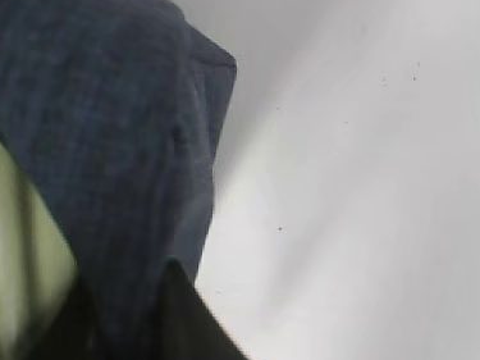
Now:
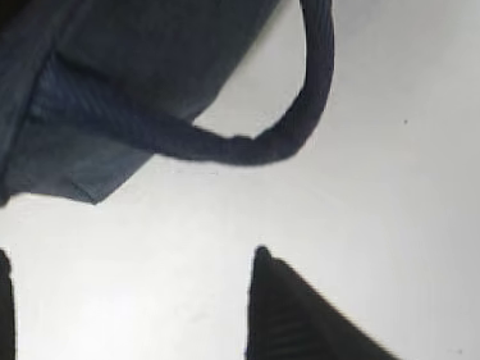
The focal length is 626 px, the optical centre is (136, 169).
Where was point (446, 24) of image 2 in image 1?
[368, 272]
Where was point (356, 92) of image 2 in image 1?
[274, 340]
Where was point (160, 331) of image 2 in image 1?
out of view
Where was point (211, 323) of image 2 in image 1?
out of view
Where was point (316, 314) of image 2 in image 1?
on the gripper
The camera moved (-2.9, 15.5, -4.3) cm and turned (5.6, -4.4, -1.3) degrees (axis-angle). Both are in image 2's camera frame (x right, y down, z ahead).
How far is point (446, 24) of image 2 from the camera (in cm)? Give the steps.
Match in image 1: (368, 272)
Lens distortion: small
Without the rotation = (368, 272) rotated by (-5.6, 4.4, 1.3) degrees = (427, 347)
Disparity in y = 347 - 24 = 323 px
Pixels from centre = 347 - 169 = 178 px
Depth = (focal length × move down - pixels from centre × move ahead) / disparity = (626 × 15.5 - 178 × (-4.3)) / 323 = (9703 - (-765.4)) / 323 = 10468.4 / 323 = 32.4 cm
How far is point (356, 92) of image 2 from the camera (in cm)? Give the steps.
Match in image 1: (274, 340)
Lens distortion: small
Without the rotation = (274, 340) rotated by (-5.6, 4.4, 1.3) degrees = (326, 416)
Disparity in y = 416 - 92 = 324 px
Pixels from centre = 416 - 169 = 247 px
Depth = (focal length × move down - pixels from centre × move ahead) / disparity = (626 × 15.5 - 247 × (-4.3)) / 324 = (9703 - (-1062.1)) / 324 = 10765.1 / 324 = 33.2 cm
